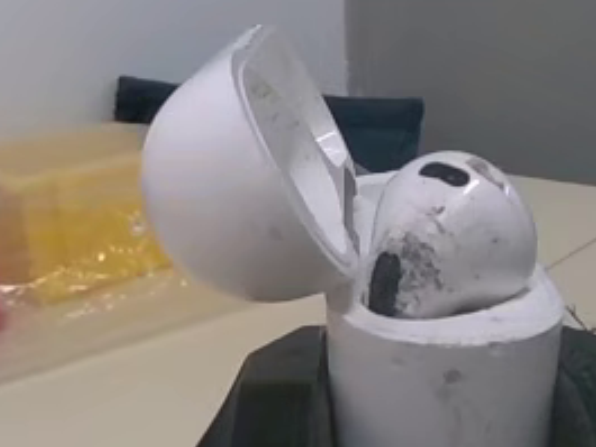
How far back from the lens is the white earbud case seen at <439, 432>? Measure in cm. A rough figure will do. Approximately 7 cm.
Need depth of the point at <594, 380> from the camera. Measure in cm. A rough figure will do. Approximately 7 cm.
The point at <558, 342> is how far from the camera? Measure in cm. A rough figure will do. Approximately 7 cm.
